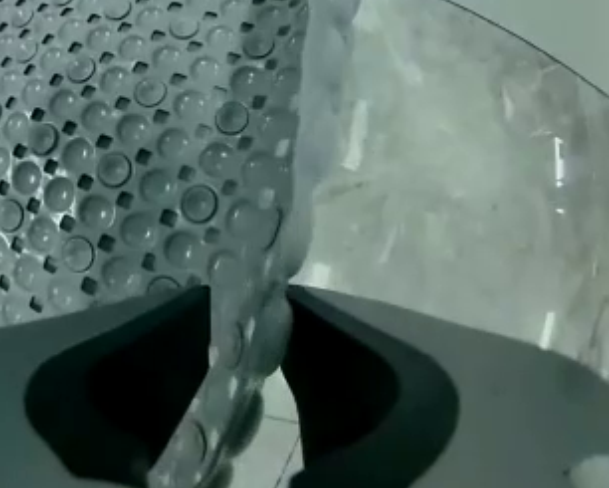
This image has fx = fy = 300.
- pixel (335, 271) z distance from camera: 7.5 in
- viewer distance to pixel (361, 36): 7.3 in
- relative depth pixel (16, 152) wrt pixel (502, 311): -4.1 in
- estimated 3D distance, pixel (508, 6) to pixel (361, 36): 5.8 in
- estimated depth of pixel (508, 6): 7.4 in
